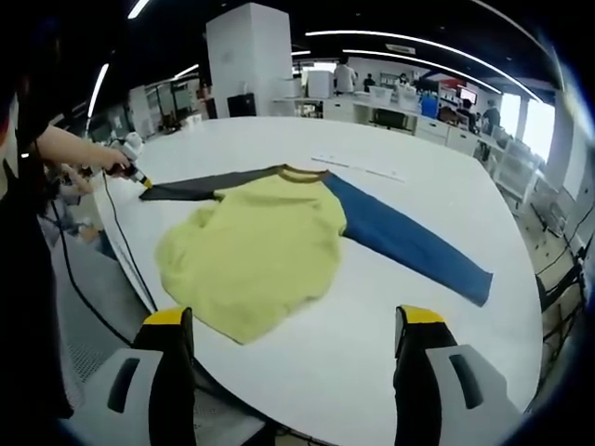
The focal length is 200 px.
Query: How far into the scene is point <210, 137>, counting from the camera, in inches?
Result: 35.8 in
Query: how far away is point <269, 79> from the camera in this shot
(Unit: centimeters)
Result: 240.7 cm
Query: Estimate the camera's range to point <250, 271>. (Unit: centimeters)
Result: 28.2 cm
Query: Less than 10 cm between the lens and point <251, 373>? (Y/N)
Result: N
